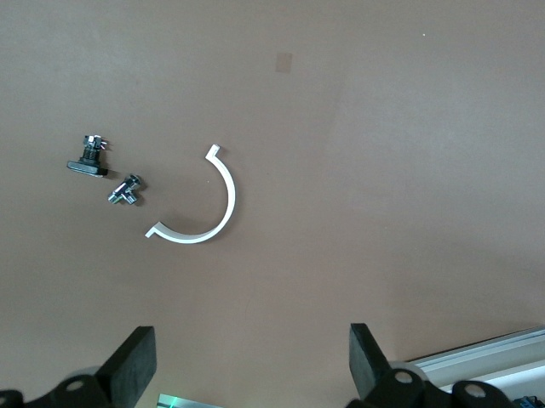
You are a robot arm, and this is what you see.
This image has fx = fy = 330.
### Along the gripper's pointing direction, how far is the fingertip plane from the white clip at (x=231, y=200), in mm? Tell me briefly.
381 mm.

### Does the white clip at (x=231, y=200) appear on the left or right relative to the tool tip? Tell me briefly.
For the white clip at (x=231, y=200), it's left.

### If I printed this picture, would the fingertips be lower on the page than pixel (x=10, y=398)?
No.

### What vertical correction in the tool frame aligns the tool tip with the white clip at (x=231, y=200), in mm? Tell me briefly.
Moving 41 mm up aligns it.

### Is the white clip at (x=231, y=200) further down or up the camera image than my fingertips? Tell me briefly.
The white clip at (x=231, y=200) is further up in the camera image.

